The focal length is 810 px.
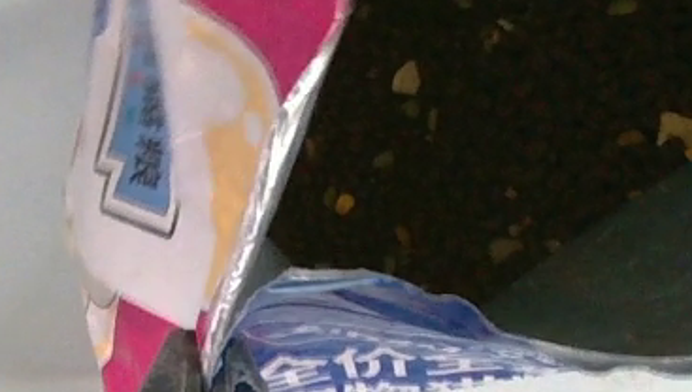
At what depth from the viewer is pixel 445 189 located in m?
0.315

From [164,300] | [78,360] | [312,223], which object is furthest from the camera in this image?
[78,360]

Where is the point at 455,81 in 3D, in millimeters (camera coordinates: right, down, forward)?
(39, -43, 321)

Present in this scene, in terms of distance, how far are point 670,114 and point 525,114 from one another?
0.047 m

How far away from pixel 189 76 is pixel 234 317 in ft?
0.143

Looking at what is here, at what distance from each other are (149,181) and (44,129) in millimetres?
333

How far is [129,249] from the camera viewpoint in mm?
165

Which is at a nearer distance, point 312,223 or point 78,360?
point 312,223

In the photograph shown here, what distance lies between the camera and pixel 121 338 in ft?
0.542

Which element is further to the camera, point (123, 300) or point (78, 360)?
point (78, 360)

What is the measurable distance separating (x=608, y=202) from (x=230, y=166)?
0.628 feet

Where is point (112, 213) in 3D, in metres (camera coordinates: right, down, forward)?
(-0.051, 0.004, 0.172)

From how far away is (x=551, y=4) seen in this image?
0.312m

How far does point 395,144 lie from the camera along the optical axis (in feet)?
1.066

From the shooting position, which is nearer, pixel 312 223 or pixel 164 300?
pixel 164 300

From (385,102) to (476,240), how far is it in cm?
6.6

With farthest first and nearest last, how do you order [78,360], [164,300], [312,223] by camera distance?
[78,360] > [312,223] > [164,300]

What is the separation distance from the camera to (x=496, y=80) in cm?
31.5

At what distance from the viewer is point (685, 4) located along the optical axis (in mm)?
298

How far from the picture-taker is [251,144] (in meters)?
0.134

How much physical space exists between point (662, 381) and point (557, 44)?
0.175 metres

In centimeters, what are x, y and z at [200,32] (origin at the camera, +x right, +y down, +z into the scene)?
(-2.5, -2.8, 13.9)

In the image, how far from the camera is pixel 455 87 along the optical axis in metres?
0.320
